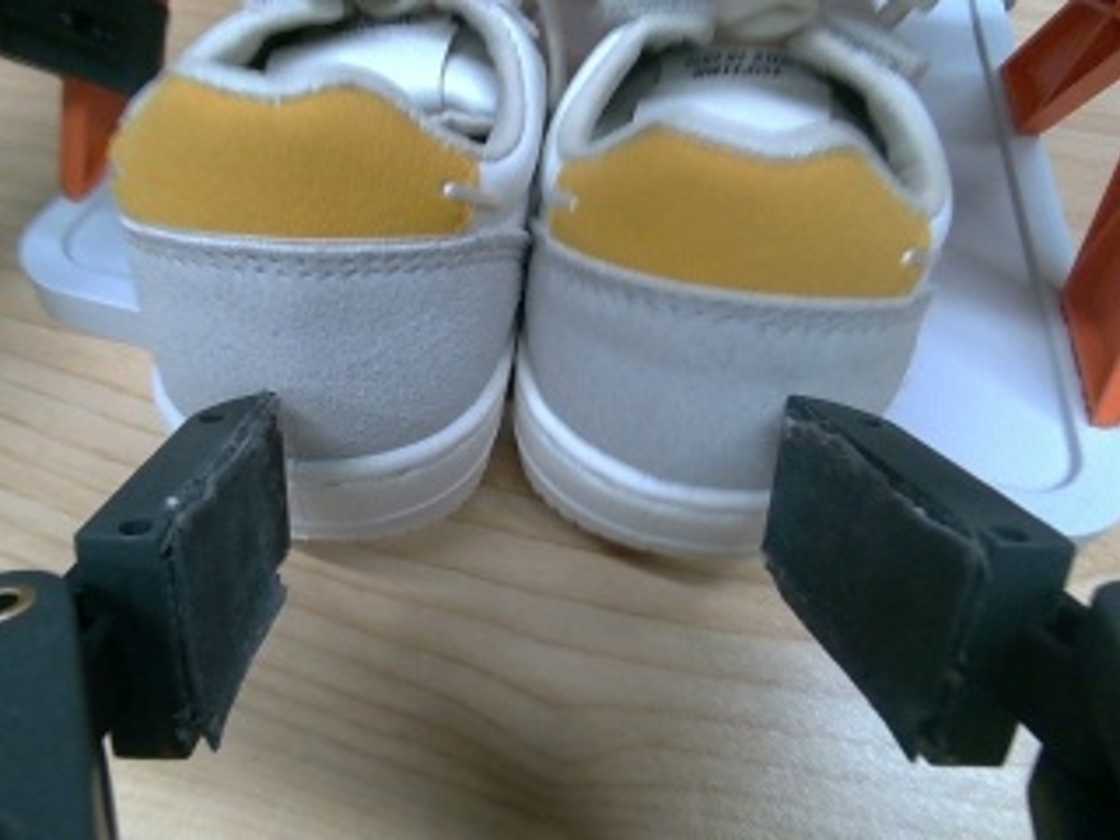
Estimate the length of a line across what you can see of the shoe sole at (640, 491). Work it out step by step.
Physical span ~ 3.9 cm
Endpoints: (514, 420), (745, 551)
Span in pixels = sqrt((745 - 514)**2 + (551 - 420)**2) = 266 px
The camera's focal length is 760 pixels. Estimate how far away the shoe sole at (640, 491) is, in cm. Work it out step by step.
Depth = focal length * physical span / span in pixels = 760 * 3.9 / 266 = 11.1 cm
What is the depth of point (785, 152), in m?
0.082
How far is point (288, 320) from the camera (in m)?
0.093
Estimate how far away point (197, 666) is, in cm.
7.0
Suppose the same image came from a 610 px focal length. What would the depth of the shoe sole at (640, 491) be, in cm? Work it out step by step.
Depth = focal length * physical span / span in pixels = 610 * 3.9 / 266 = 8.9 cm
